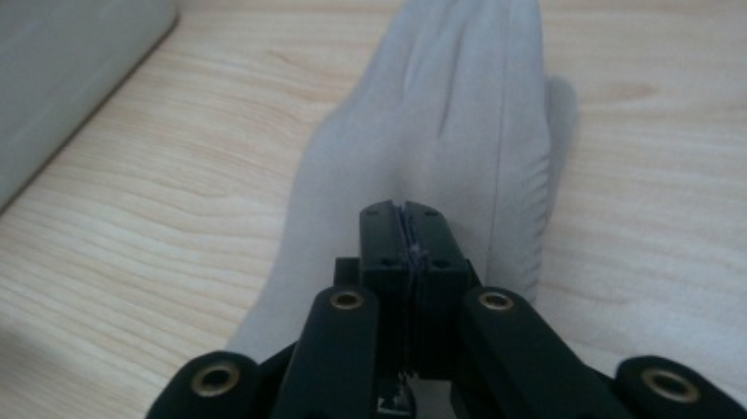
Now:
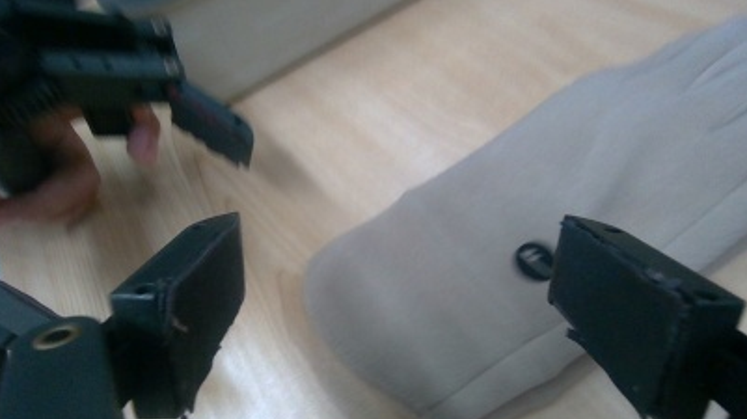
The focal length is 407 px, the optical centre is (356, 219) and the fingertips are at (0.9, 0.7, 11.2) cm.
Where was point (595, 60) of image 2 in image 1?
[333, 77]
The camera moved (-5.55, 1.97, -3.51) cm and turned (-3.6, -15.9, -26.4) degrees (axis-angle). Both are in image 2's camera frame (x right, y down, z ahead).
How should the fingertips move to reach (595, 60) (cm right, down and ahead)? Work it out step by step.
Match in image 1: (333, 77)
Lens distortion: small
Without the rotation = (333, 77) rotated by (3.6, 15.9, 26.4) degrees = (522, 73)
Shift in x = 522 − 595 = -73 px
Pixels from centre = 522 − 356 = 166 px
Depth = (focal length × move right − pixels from centre × move ahead) / shift = (407 × (-5.55) − 166 × (-3.51)) / (-73) = (-2258.85 − (-582.66)) / (-73) = -1676.19 / (-73) = 23.0 cm
Right of the camera = (x − centre x) × depth / focal length = (595 − 356) × 23.0 / 407 = 13.5 cm
Down from the camera = (y − centre y) × depth / focal length = (60 − 219) × 23.0 / 407 = -9.0 cm
From the fingertips = (right, down, depth) − fingertips = (13.5, -9.0, 23.0) − (0.9, 0.7, 11.2) = (12.6, -9.7, 11.8) cm
Would the fingertips close on that exact spot? no
